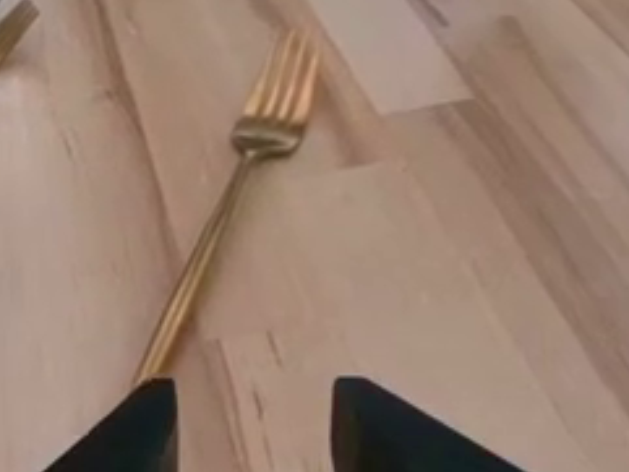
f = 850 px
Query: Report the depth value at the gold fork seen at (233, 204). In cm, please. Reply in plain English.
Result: In this image, the depth of the gold fork seen at (233, 204) is roughly 30.9 cm.
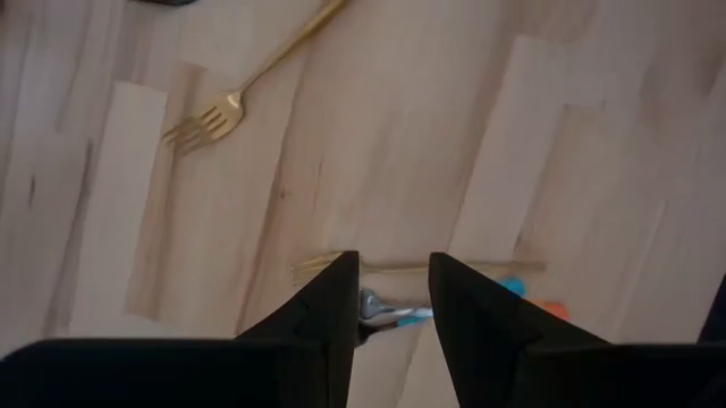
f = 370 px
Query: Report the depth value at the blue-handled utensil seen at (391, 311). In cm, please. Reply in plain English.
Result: In this image, the depth of the blue-handled utensil seen at (391, 311) is roughly 27.4 cm.
